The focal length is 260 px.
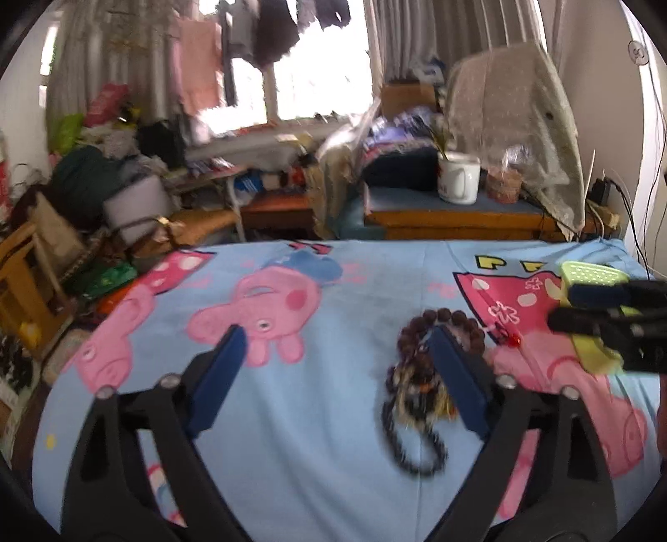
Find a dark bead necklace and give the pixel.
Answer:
[411,442]

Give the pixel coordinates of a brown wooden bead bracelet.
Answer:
(443, 319)

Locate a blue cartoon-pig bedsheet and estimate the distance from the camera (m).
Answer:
[359,292], 0.318 m

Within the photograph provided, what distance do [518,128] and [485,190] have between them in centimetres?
18.3

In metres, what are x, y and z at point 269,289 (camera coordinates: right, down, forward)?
(-0.090, 0.034, 0.331)

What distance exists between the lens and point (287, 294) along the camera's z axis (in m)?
0.32

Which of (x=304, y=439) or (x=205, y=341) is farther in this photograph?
(x=205, y=341)

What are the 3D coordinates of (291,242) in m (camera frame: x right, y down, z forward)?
(-0.081, -0.036, 0.440)

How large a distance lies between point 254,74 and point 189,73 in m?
0.59

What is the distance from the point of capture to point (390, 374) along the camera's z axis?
209mm

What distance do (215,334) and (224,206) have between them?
1.44 m

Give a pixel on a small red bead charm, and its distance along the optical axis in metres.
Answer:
(515, 341), 0.216 metres

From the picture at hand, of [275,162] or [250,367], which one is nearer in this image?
[250,367]

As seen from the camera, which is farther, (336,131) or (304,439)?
(336,131)

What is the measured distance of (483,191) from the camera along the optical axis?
0.51 meters

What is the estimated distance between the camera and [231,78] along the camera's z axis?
1.04 meters

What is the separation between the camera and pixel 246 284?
13.49 inches

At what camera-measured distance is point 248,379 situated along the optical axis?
21.5 cm

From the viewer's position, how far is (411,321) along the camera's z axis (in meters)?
0.26

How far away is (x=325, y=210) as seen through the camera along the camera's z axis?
1.19 meters

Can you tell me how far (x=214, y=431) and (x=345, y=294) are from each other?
21.6 centimetres
